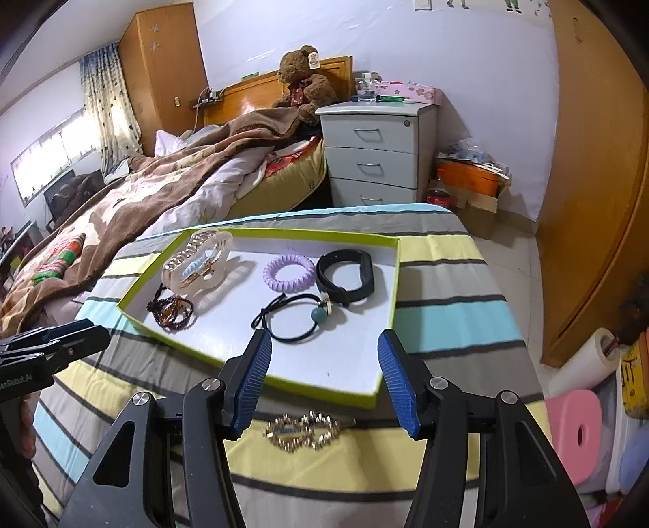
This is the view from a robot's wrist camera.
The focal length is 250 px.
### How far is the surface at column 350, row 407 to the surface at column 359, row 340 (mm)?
55 mm.

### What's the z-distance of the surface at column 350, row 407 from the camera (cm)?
15 cm.

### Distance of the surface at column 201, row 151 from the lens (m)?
0.97 m.

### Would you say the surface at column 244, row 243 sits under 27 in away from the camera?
Yes.

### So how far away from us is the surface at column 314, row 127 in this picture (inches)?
38 in.

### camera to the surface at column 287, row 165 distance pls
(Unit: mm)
888 mm.

